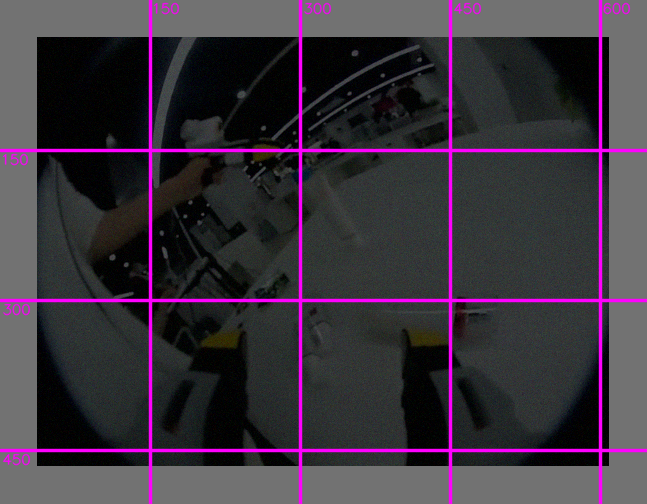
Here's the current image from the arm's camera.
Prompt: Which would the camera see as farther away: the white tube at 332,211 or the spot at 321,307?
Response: white tube at 332,211

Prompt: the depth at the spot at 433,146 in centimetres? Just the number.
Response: 70.9

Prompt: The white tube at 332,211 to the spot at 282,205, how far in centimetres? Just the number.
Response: 358.5

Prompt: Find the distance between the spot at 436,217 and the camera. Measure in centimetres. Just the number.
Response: 32.0

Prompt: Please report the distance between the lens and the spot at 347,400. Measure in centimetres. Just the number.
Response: 15.9

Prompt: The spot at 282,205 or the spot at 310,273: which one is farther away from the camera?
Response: spot at 282,205

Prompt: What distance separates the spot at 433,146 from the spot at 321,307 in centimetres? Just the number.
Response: 91.4

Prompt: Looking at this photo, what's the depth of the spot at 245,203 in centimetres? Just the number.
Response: 436.7

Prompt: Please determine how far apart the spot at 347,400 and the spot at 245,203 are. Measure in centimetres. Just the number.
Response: 485.3

